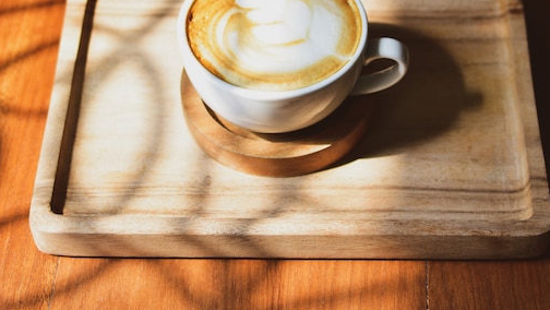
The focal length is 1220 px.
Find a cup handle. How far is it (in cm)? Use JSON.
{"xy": [386, 73], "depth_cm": 68.9}
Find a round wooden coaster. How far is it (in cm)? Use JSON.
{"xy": [276, 144], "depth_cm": 69.0}
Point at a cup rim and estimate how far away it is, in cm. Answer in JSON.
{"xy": [260, 91], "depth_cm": 64.2}
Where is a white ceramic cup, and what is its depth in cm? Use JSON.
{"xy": [289, 99], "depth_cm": 63.9}
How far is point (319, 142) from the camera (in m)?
0.690
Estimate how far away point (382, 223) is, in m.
0.679
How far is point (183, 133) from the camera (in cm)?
71.9
